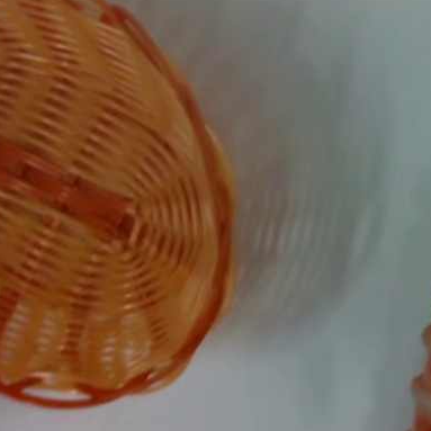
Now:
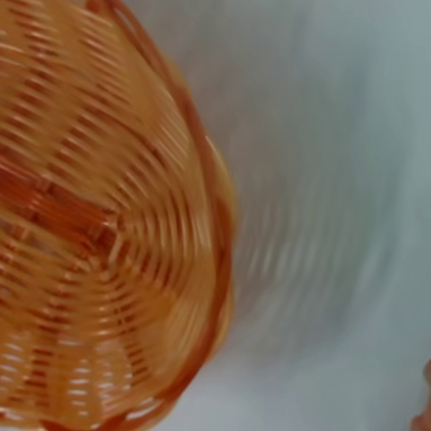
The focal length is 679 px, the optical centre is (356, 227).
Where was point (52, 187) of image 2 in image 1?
[77, 180]
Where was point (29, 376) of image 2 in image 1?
[64, 346]
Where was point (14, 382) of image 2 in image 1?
[50, 351]
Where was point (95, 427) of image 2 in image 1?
[120, 385]
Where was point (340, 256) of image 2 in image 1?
[333, 231]
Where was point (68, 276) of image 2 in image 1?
[94, 258]
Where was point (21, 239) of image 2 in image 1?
[53, 227]
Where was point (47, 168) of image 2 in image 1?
[73, 163]
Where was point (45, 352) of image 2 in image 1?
[77, 326]
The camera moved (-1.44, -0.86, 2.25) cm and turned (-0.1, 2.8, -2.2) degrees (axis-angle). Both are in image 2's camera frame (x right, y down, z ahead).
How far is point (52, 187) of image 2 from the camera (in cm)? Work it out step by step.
In image 1: (77, 180)
Lens distortion: small
Corrected for the turn = (77, 180) rotated by (0.1, -2.8, 2.2) degrees = (39, 166)
Shift in y = 166 - 187 = -21 px
Pixels from centre = 166 - 227 = -61 px
Depth = (focal length × move down - pixels from centre × move ahead) / shift = (679 × (-0.86) - (-61) × 2.25) / (-21) = (-583.94 - (-137.25)) / (-21) = -446.69 / (-21) = 21.3 cm
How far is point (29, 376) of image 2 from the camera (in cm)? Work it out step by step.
In image 1: (64, 346)
Lens distortion: too large to triangulate
Depth by eye ≈ 20.1 cm
